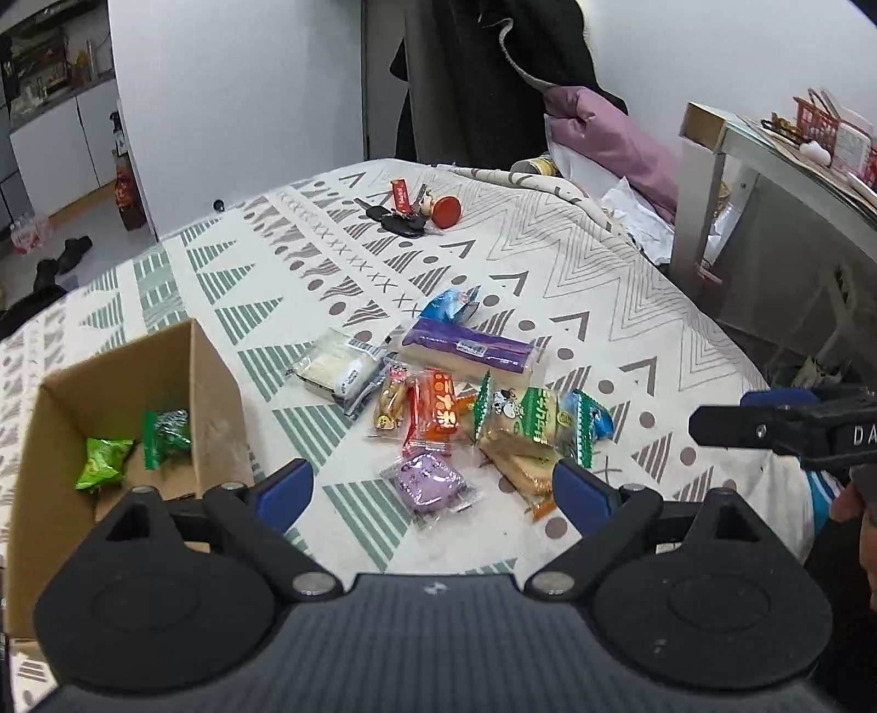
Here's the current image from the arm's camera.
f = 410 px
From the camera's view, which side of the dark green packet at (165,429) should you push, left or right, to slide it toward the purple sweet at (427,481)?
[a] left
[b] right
a
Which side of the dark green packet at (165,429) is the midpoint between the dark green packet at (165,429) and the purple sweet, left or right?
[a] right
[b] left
a
